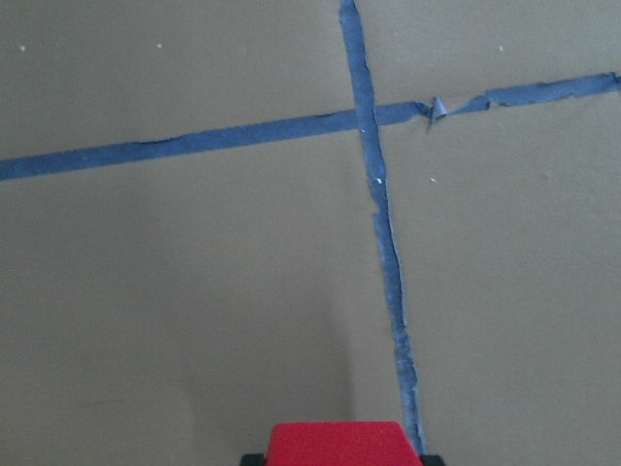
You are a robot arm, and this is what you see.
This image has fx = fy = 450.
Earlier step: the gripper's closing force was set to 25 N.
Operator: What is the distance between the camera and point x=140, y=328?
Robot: 209 millimetres
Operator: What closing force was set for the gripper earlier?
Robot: The closing force was set to 25 N.
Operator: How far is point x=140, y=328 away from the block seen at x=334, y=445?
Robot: 111 millimetres
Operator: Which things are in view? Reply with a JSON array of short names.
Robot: ["red object", "blue tape", "grey-brown surface", "dark gripper tips"]
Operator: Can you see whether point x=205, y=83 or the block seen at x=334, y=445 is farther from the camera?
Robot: point x=205, y=83
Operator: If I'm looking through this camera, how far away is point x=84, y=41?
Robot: 221 millimetres
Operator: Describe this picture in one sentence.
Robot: A wrist camera looks down at a plain grey-brown surface crossed by strips of blue tape, with a red object at the bottom edge between dark gripper tips.
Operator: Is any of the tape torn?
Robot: Yes, some of the tape has ragged, torn edges.
